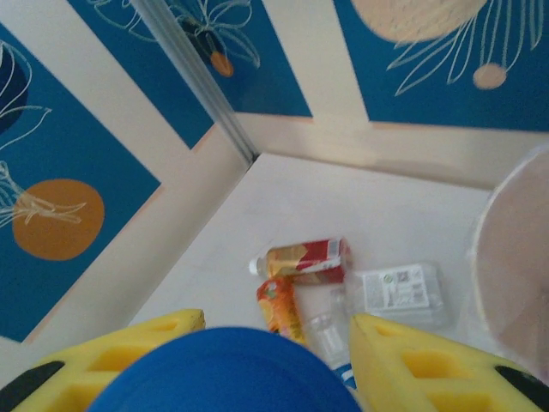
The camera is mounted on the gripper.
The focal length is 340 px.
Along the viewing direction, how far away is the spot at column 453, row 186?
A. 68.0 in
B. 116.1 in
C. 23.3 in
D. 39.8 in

C

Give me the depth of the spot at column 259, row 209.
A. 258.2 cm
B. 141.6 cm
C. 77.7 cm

C

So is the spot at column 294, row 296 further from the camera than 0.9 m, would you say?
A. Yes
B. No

B

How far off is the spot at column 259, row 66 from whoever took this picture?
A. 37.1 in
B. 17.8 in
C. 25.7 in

C

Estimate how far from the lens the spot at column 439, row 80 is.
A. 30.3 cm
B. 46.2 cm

B

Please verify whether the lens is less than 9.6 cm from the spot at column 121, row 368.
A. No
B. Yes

B

